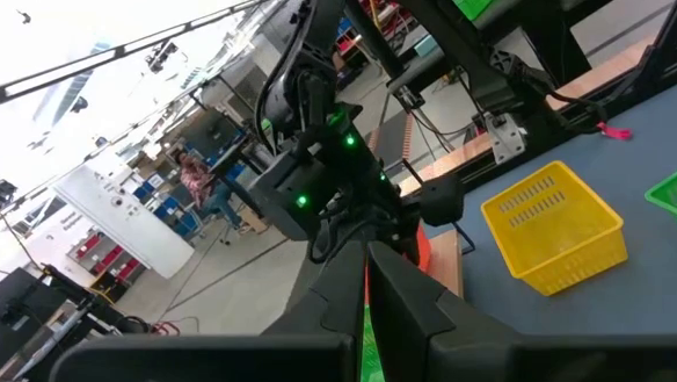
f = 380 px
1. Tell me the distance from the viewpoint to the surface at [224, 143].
4.0 m
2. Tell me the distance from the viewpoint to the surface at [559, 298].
0.4 m
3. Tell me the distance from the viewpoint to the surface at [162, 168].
4.9 m
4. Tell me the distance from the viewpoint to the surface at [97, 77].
4.2 m
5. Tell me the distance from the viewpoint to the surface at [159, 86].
4.5 m
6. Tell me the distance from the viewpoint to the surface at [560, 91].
0.7 m
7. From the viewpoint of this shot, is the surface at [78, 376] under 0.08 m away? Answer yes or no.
yes
